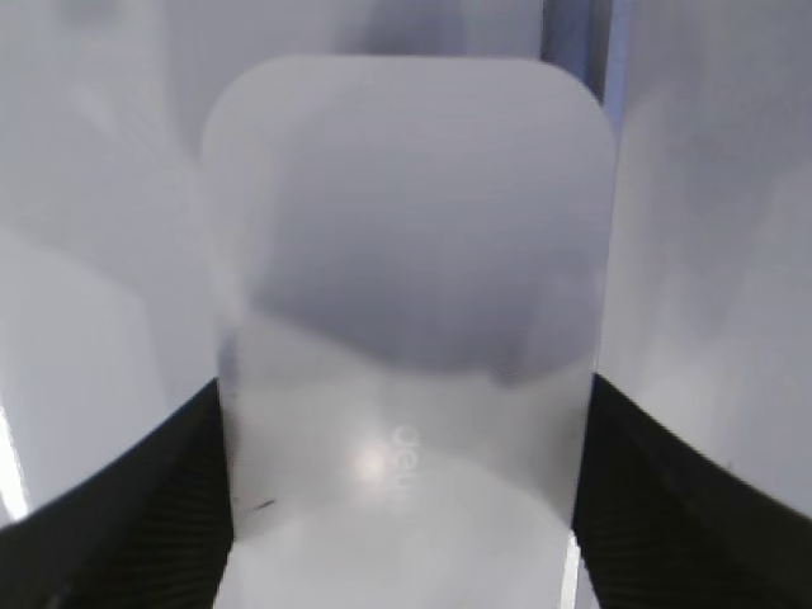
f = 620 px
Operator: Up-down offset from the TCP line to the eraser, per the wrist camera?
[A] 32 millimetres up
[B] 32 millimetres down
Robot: [A]
